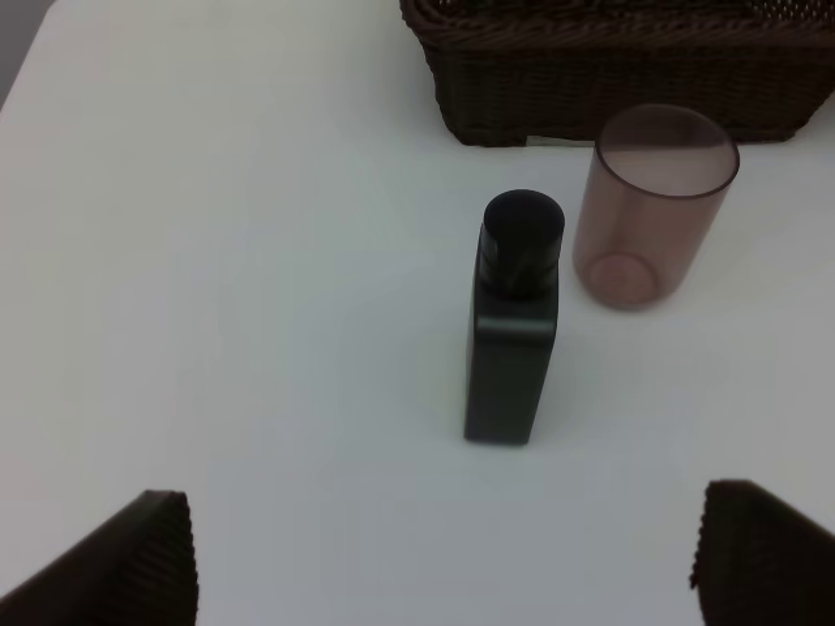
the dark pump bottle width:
3.4 cm
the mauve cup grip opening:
6.3 cm
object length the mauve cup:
10.6 cm
